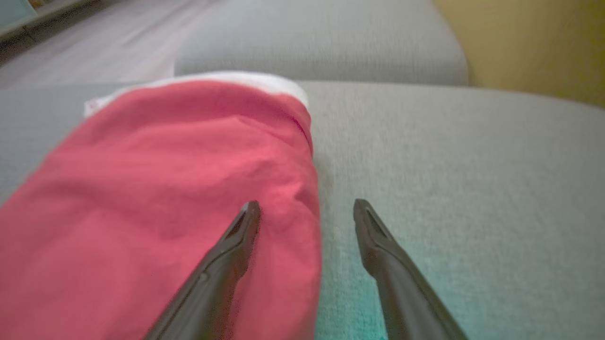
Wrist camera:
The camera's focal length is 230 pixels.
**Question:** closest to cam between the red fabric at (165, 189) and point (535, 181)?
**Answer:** The closer one is the red fabric at (165, 189).

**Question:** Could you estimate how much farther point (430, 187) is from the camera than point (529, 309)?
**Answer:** Depth difference is 1.8 inches.

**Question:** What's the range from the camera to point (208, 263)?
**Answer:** Its depth is about 2.9 inches.

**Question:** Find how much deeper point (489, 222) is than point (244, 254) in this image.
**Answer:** It's 2.0 inches farther away.

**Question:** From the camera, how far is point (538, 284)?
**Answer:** It's roughly 4.4 inches from the lens.

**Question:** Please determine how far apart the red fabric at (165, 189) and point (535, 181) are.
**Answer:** 9.0 inches or so.

